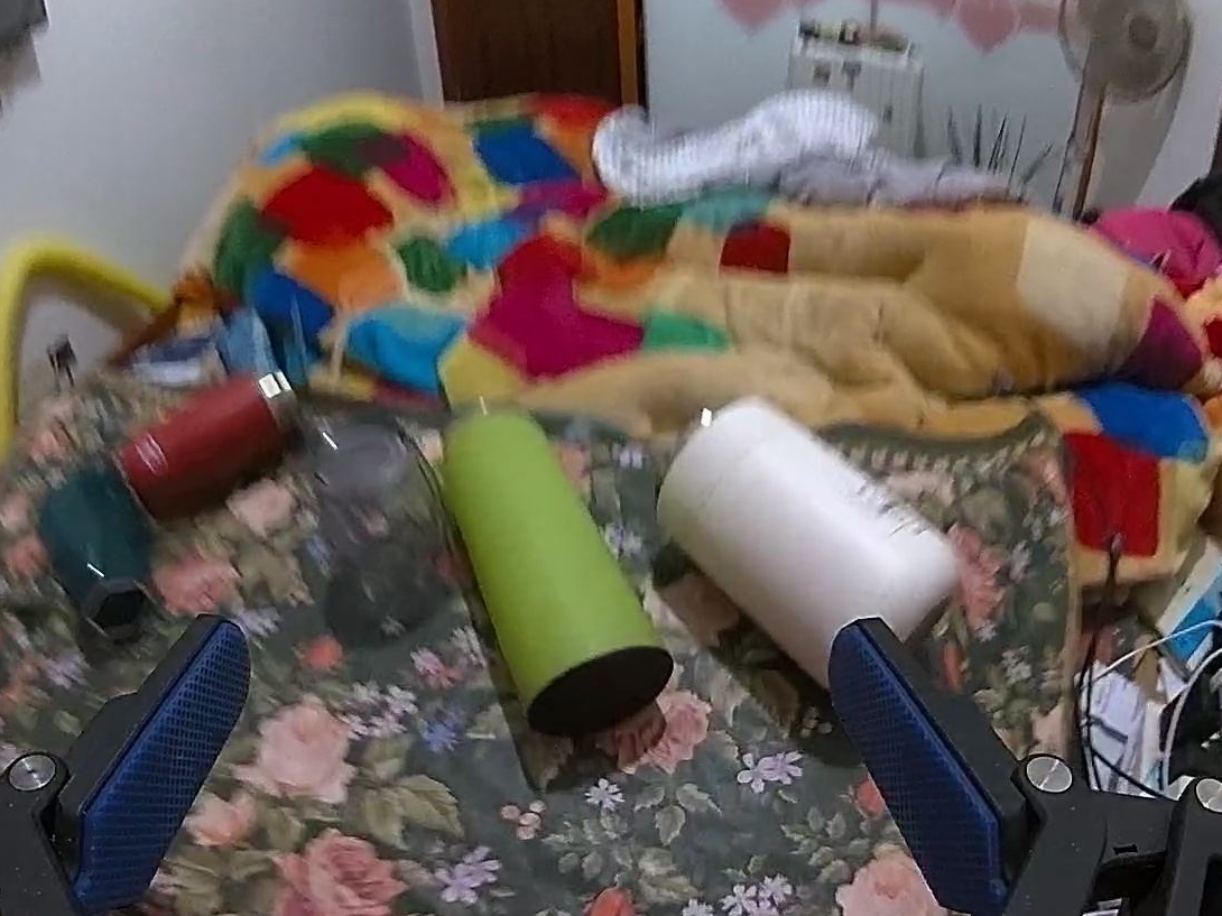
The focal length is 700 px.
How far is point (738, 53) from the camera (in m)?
1.82
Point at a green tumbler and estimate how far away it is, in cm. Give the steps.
Position in the image: (547, 560)
Opposite edges: (486, 612), (614, 557)
Span in pixels = √((614 - 486)² + (612 - 557)²) = 139 px
Actual span ≈ 6.2 cm
Depth = focal length · actual span / span in pixels = 700 · 6.2 / 139 = 31.2 cm
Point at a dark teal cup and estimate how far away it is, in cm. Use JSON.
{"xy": [95, 548], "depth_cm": 33.8}
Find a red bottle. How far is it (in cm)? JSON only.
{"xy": [207, 445], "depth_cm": 41.8}
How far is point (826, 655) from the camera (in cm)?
25.8
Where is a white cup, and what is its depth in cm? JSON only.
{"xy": [799, 533], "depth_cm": 27.1}
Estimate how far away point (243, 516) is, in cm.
42.5
